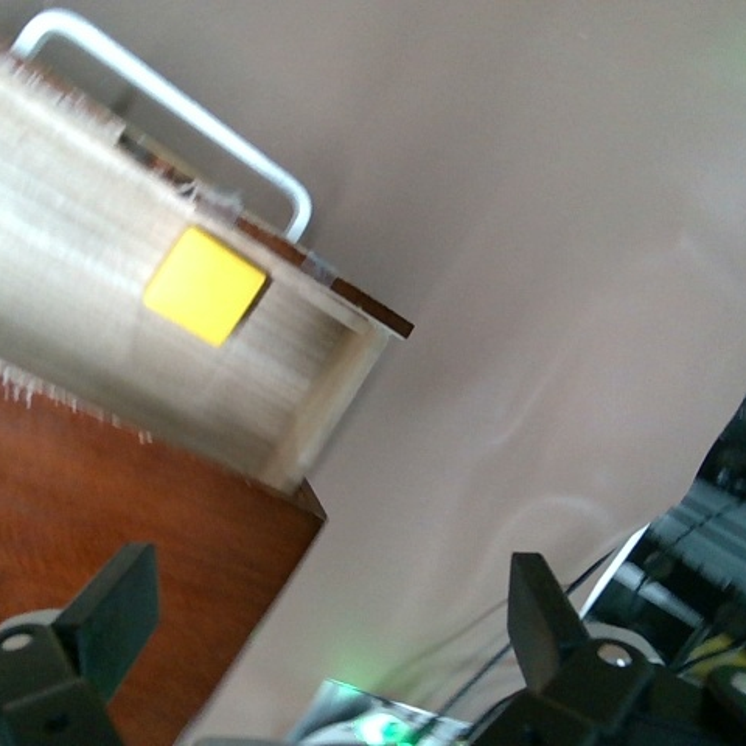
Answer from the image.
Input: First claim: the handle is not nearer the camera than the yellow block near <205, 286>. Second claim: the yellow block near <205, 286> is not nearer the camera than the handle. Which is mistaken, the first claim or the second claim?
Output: The second claim
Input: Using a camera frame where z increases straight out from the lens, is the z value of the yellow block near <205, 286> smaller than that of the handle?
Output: Yes
